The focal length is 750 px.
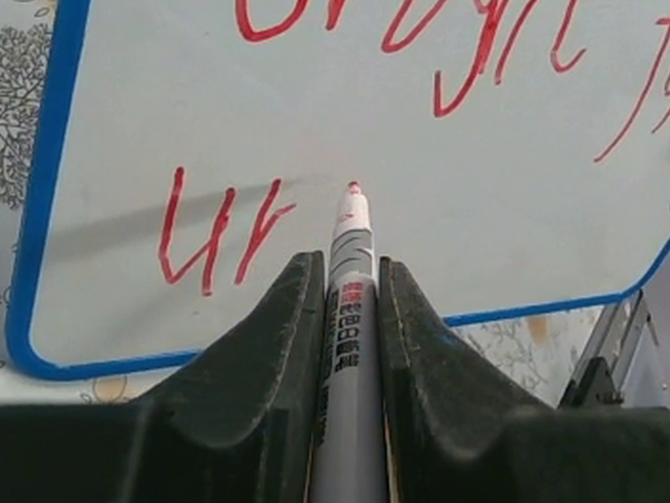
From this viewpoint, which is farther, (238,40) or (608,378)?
(608,378)

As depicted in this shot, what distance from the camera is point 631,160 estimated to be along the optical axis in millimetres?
292

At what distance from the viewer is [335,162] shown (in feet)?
0.695

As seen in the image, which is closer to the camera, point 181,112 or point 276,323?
point 276,323

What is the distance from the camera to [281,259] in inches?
8.95

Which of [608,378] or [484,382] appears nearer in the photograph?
[484,382]

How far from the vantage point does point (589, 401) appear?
0.582m

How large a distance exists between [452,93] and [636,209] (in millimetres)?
143

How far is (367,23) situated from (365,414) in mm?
117

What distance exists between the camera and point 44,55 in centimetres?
23.8

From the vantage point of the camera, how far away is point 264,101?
186 mm

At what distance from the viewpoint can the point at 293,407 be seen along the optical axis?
79mm

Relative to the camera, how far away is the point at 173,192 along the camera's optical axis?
191 mm

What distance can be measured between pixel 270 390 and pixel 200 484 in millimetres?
36

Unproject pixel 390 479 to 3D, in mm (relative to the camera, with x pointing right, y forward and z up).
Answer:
(7, 91, -27)

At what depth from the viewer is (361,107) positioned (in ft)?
0.667

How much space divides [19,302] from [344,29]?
0.106 metres

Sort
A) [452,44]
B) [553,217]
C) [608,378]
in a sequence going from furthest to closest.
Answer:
[608,378]
[553,217]
[452,44]

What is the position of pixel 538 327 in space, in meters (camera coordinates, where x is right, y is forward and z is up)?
(0.148, 0.544, -0.055)

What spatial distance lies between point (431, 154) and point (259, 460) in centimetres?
18.7

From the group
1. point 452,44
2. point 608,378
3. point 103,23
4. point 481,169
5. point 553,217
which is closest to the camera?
point 103,23

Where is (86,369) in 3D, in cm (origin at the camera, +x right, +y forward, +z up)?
(-7.1, 21.8, -3.3)

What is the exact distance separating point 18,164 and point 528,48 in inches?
6.23
